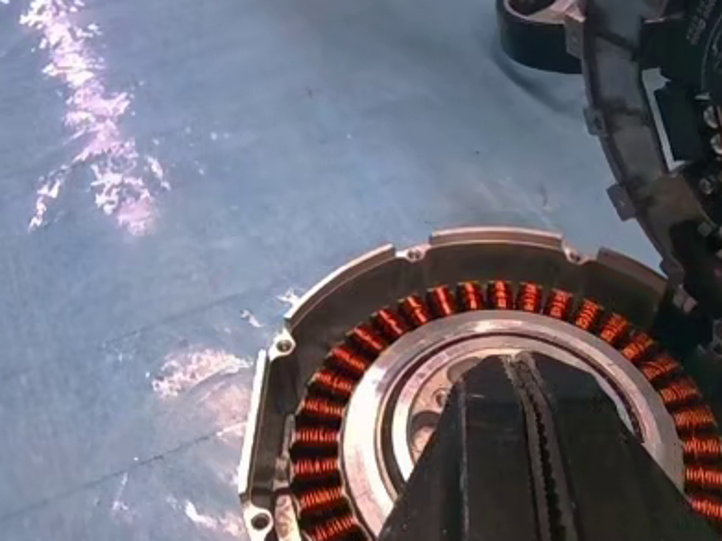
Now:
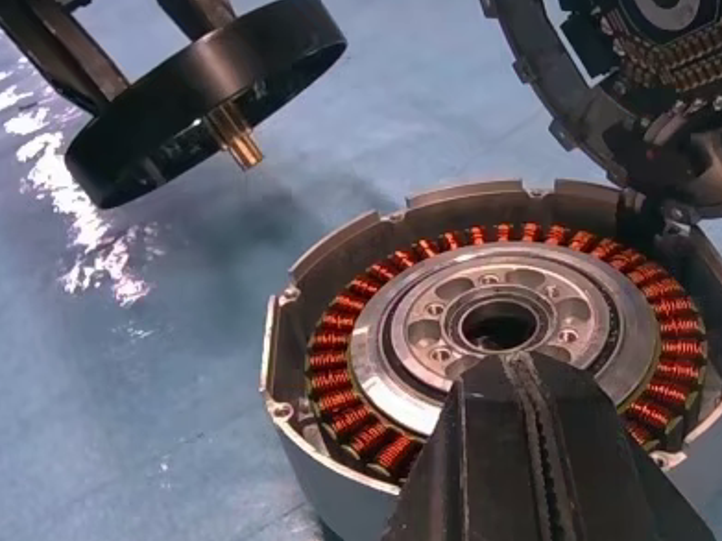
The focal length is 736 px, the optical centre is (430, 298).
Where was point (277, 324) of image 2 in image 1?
[266, 387]
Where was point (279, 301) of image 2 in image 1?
[270, 355]
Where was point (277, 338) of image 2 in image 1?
[262, 409]
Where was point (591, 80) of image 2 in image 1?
[673, 162]
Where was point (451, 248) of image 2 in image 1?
[470, 307]
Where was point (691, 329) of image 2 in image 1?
[720, 488]
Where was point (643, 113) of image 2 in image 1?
out of view
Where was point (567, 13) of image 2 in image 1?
[666, 81]
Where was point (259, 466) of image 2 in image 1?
[220, 509]
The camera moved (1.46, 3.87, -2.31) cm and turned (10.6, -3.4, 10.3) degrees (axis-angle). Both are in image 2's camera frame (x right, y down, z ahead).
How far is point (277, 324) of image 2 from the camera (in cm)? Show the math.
Same point in image 1: (266, 387)
Lens distortion: small
Without the rotation = (266, 387) rotated by (-10.6, 3.4, -10.3) degrees = (337, 553)
Disparity in y = 553 − 324 = 229 px
Pixels from centre = 553 − 298 = 255 px
Depth = (focal length × move down − pixels from centre × move ahead) ÷ disparity = (736 × 3.87 − 255 × (-2.31)) ÷ 229 = (2848.32 − (-589.05)) ÷ 229 = 3437.37 ÷ 229 = 15.0 cm
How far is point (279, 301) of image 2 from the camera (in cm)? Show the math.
Same point in image 1: (270, 355)
Lens distortion: small
Without the rotation = (270, 355) rotated by (-10.6, 3.4, -10.3) degrees = (336, 518)
Disparity in y = 518 − 301 = 217 px
Pixels from centre = 518 − 298 = 220 px
Depth = (focal length × move down − pixels from centre × move ahead) ÷ disparity = (736 × 3.87 − 220 × (-2.31)) ÷ 217 = (2848.32 − (-508.2)) ÷ 217 = 3356.52 ÷ 217 = 15.5 cm
